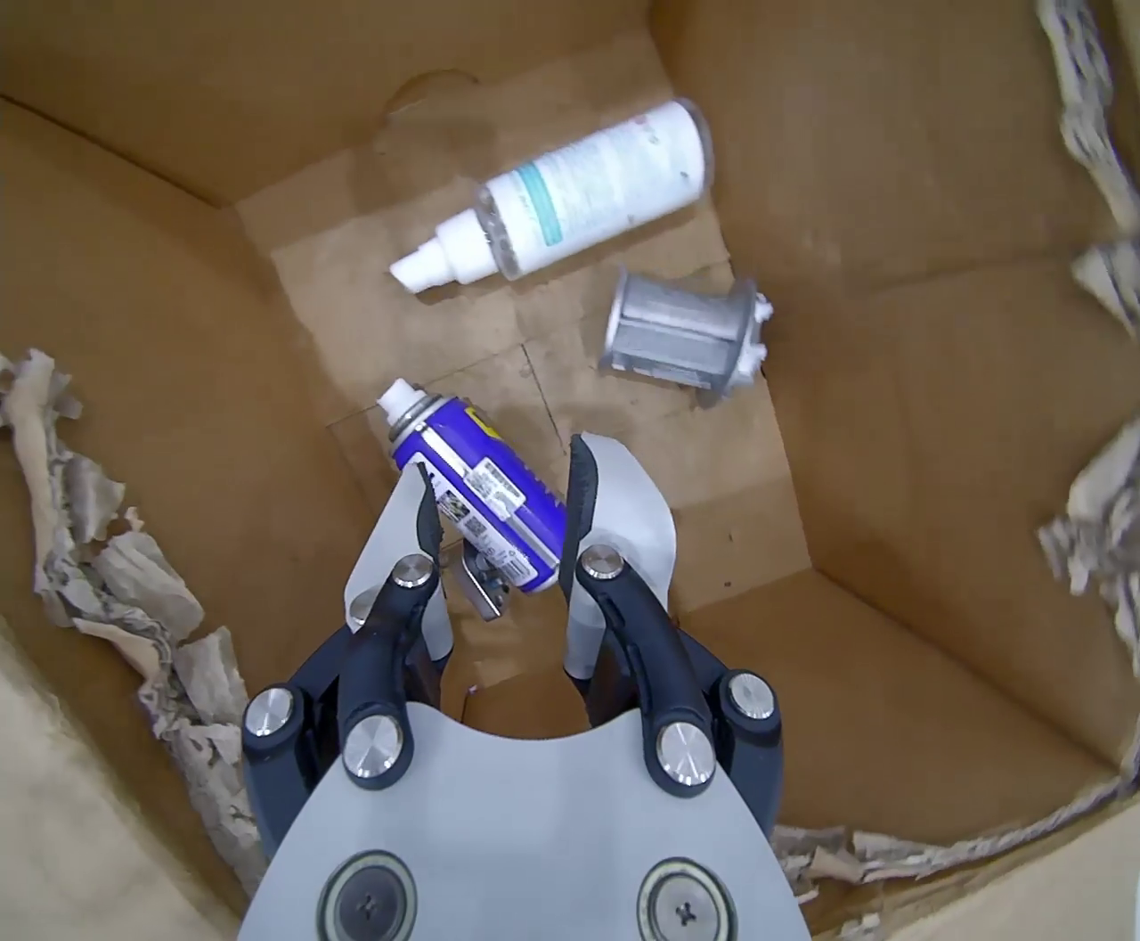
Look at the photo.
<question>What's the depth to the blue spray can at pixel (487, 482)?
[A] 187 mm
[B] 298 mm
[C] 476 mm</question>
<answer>A</answer>
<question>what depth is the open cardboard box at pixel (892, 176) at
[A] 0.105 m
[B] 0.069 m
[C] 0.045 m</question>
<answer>A</answer>
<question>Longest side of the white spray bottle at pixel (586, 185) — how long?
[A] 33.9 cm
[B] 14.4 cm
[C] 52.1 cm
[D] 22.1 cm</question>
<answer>B</answer>
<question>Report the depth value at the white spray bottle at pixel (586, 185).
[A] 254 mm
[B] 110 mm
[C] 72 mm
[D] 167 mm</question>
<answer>D</answer>
